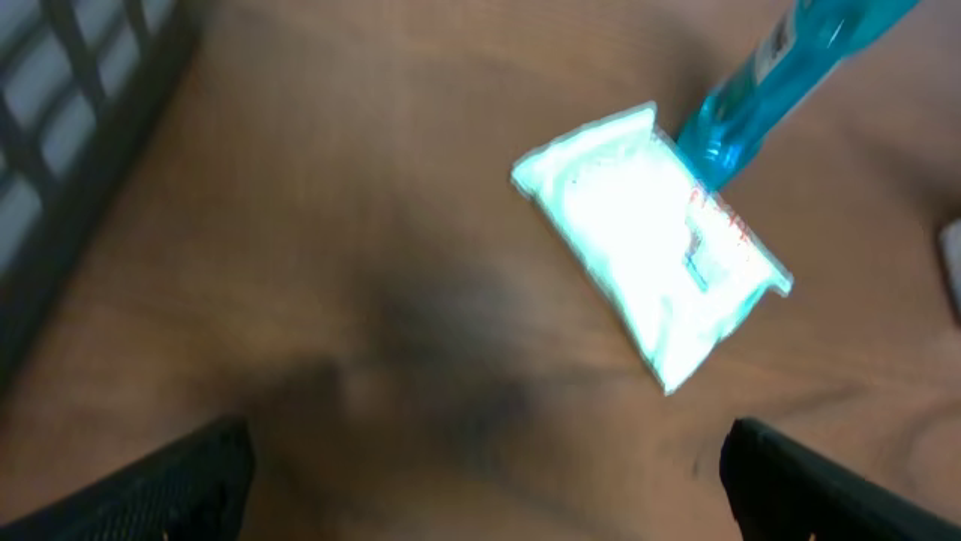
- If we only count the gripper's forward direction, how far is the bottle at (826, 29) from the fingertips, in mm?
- 152 millimetres
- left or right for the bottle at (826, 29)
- right
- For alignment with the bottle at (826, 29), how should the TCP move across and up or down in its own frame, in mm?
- right: 141 millimetres, up: 74 millimetres
